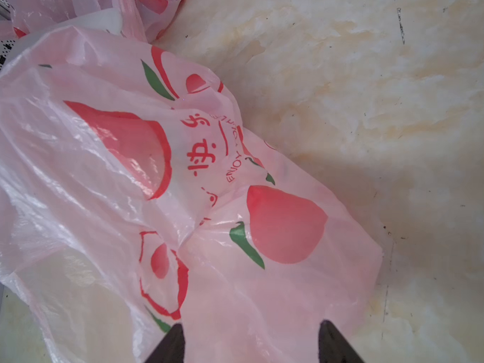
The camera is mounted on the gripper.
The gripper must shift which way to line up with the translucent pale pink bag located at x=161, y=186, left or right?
left
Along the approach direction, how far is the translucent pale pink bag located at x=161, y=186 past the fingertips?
52 mm
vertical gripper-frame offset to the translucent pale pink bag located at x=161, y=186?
41 mm up
